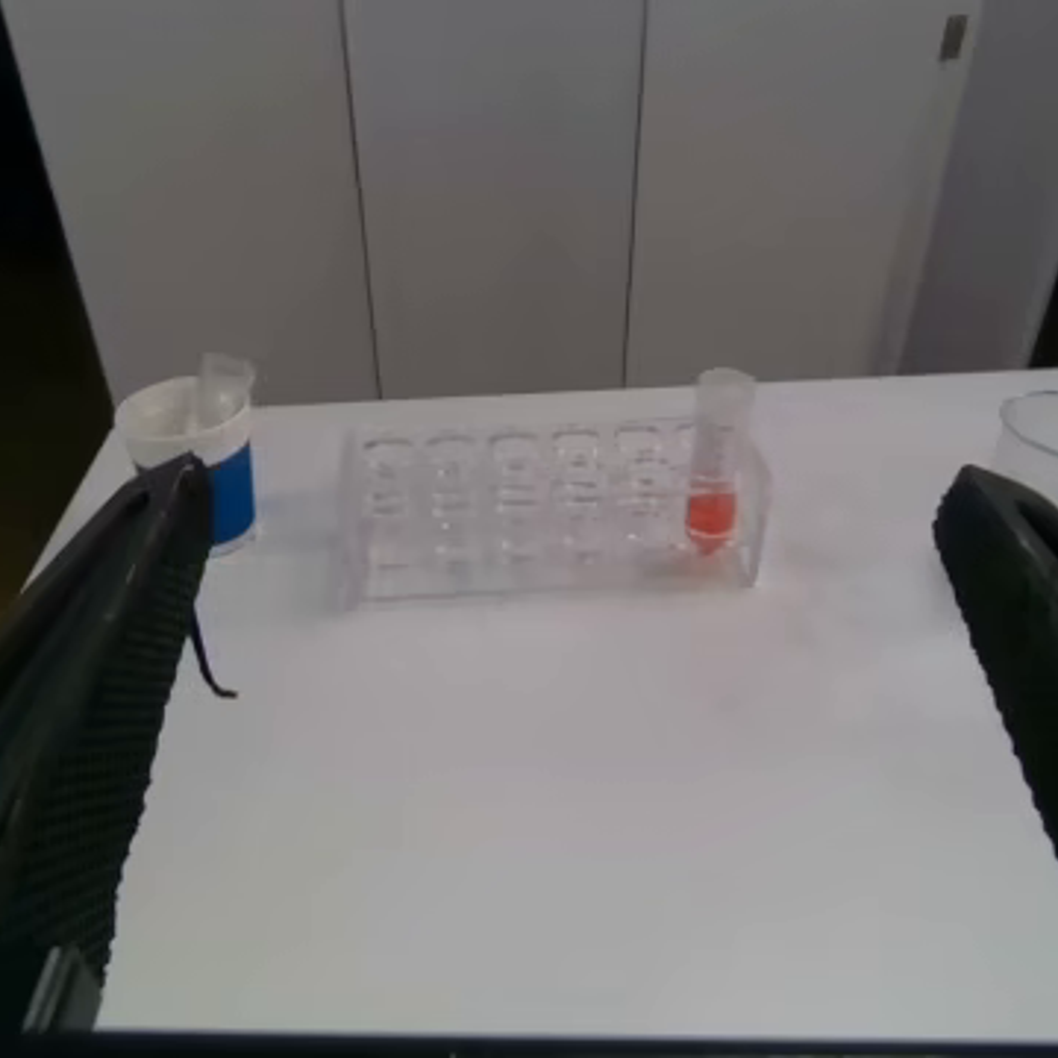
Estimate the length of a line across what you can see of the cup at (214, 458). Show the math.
Real size ≈ 10.4 cm
Opposite edges: (173, 379), (252, 530)
Apparent size = √((252 − 173)² + (530 − 379)²) = 170 px
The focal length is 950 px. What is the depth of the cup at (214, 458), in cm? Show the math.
Distance from the camera = focal length × real size ÷ apparent size = 950 × 10.4 ÷ 170 = 58.1 cm
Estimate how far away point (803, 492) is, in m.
0.625
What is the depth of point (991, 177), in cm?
126.3
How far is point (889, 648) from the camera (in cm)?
50.6
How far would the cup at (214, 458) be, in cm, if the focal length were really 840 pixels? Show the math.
Distance from the camera = focal length × real size ÷ apparent size = 840 × 10.4 ÷ 170 = 51.4 cm
